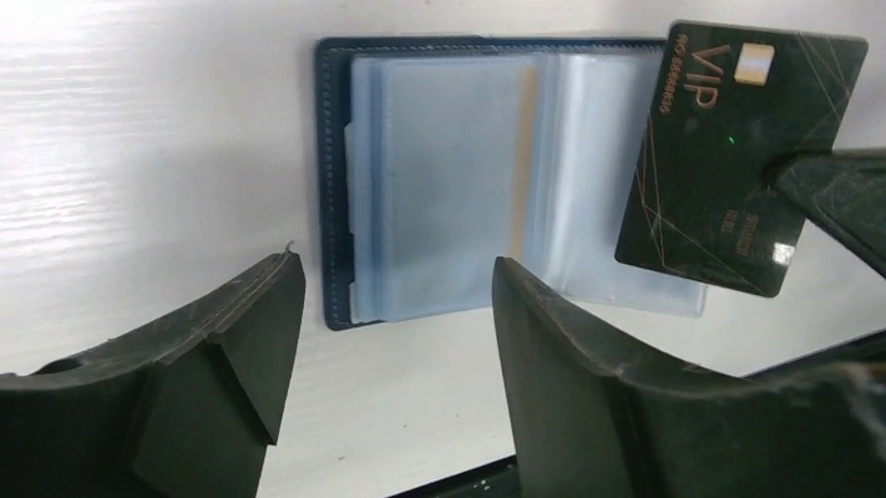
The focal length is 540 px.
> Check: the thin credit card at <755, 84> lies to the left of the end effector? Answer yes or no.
No.
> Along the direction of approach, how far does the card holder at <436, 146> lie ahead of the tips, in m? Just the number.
0.052
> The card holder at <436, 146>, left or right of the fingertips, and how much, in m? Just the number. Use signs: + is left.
-0.012
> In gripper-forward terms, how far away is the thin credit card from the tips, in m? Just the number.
0.053
